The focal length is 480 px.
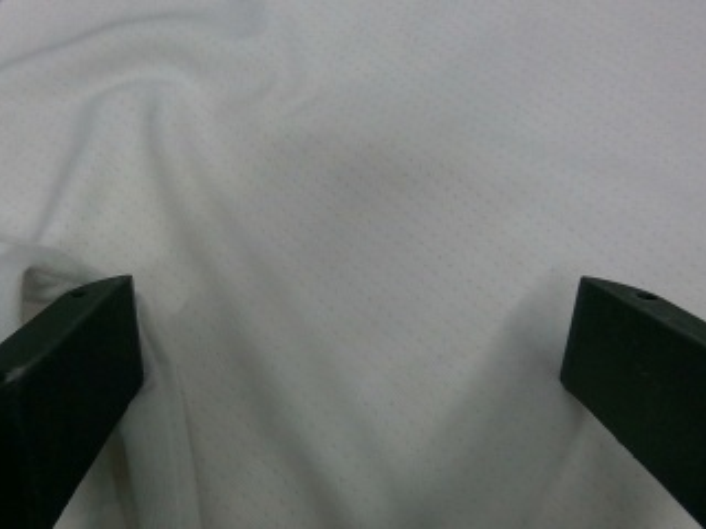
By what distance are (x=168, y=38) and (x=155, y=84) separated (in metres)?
0.02

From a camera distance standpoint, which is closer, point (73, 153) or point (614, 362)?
point (614, 362)

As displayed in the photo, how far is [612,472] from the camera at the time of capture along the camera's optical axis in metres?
0.11

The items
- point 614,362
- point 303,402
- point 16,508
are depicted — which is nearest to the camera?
point 16,508

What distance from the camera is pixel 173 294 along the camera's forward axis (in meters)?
0.13

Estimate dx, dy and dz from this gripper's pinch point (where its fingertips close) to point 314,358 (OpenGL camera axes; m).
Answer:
(-0.010, -0.019, -0.017)

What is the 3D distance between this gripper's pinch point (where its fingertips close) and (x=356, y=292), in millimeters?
24

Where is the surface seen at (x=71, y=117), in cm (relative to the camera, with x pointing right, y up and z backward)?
(-9.4, 4.9, -15.0)

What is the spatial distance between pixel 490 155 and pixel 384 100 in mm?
38

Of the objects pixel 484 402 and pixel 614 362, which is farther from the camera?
pixel 484 402

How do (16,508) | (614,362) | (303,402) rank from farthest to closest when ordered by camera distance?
(303,402) > (614,362) > (16,508)

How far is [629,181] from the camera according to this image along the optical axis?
0.15 m

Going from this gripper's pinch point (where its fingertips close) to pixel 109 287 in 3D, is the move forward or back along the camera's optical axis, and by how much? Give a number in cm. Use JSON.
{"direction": "back", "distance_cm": 2.9}

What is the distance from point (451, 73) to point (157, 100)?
98 mm

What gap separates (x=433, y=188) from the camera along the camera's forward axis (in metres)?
0.15

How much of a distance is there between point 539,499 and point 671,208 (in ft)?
0.30

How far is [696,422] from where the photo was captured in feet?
0.25

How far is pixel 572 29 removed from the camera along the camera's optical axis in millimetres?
167

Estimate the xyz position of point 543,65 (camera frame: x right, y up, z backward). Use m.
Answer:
(0.063, 0.066, -0.164)

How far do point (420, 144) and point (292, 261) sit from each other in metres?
0.06

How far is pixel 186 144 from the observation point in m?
0.15

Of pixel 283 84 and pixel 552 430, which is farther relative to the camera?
pixel 283 84

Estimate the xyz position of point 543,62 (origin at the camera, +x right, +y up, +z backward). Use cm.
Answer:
(6.3, 6.7, -16.4)

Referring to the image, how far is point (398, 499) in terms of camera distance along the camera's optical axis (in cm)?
12.1

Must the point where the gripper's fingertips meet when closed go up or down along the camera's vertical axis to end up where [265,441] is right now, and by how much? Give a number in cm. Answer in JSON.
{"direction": "down", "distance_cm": 3.8}

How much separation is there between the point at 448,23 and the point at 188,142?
0.10 m

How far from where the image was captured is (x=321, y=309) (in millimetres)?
135
